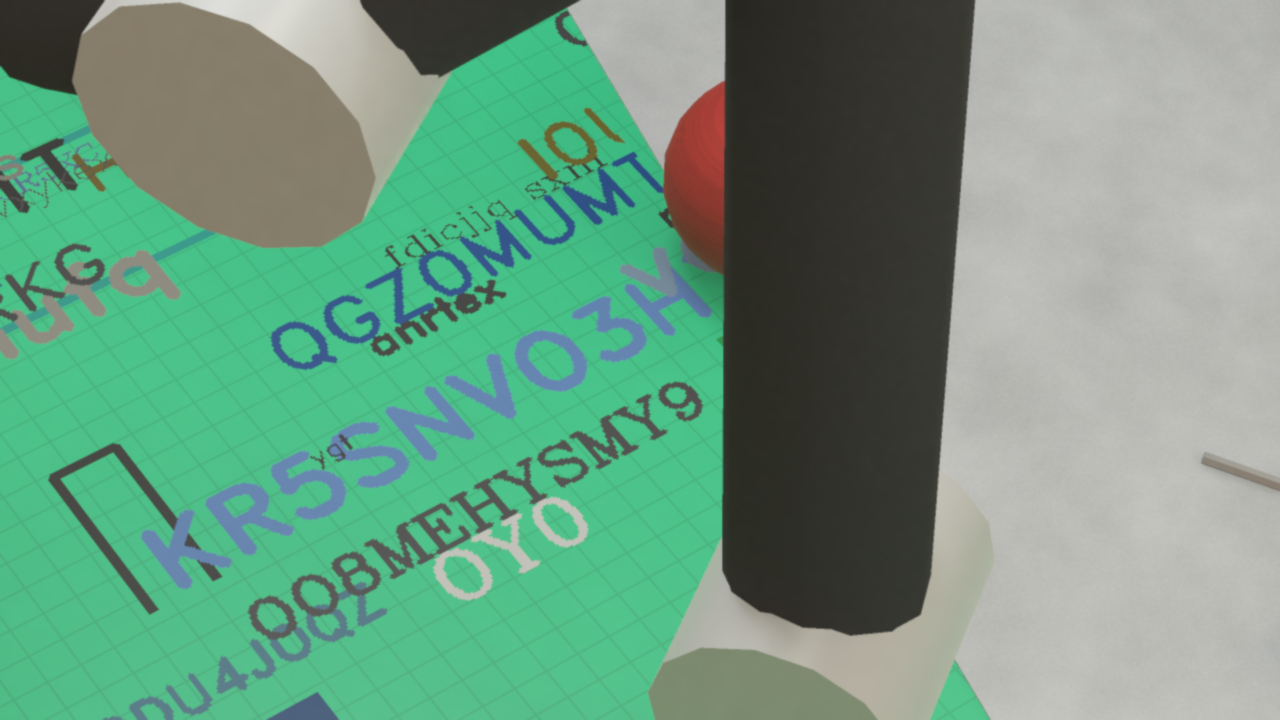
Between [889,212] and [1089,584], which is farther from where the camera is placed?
[1089,584]

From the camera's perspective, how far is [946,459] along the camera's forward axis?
114.3 cm

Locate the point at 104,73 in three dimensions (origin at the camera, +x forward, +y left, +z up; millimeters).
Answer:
(751, 110, 59)

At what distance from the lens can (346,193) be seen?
29.53 inches

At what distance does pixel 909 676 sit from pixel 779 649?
3.7 centimetres

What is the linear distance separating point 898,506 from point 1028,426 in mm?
292

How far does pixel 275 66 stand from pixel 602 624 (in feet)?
1.314

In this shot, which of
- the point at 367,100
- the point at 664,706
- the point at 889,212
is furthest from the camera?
the point at 664,706

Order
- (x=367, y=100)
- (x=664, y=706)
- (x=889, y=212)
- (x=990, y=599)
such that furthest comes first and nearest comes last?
(x=990, y=599), (x=664, y=706), (x=889, y=212), (x=367, y=100)

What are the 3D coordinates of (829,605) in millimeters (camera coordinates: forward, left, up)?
(890, -46, -60)

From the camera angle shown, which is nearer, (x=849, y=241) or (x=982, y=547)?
(x=849, y=241)

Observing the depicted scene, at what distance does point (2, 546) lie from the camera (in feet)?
3.648

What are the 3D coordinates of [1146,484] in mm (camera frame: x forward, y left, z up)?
(1139, -158, -39)

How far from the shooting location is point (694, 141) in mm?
1153

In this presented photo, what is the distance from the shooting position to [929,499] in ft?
2.888

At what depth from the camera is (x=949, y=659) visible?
3.051 feet

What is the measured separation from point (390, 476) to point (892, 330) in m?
0.347

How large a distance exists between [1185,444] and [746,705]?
285mm

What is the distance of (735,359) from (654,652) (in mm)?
266

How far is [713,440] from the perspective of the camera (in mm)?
1147

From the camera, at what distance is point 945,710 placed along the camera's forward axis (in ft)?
3.554

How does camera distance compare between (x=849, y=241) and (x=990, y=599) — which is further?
(x=990, y=599)

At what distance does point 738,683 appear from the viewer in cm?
90.6
